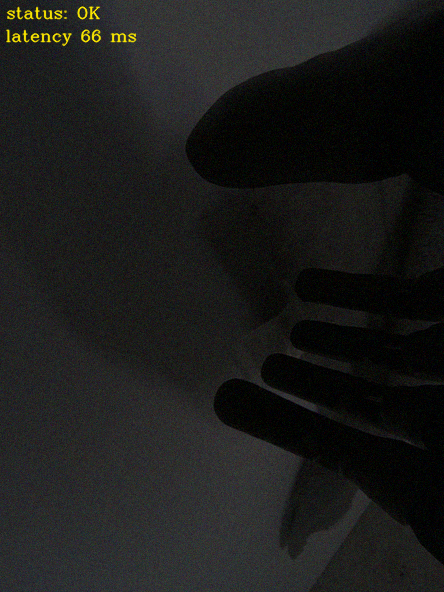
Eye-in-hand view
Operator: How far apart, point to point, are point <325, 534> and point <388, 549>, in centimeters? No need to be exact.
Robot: 12 centimetres
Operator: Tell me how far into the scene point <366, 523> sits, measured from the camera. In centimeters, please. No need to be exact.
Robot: 55 centimetres
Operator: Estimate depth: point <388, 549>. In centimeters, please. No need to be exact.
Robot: 52 centimetres
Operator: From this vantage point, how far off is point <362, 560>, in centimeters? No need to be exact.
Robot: 52 centimetres
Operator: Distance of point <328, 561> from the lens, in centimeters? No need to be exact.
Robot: 53 centimetres
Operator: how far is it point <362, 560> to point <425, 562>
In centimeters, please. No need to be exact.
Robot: 8 centimetres
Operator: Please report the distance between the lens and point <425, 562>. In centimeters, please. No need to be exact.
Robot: 50 centimetres
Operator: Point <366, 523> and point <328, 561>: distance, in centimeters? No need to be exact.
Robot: 8 centimetres
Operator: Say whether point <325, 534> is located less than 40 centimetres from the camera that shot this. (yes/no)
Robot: no
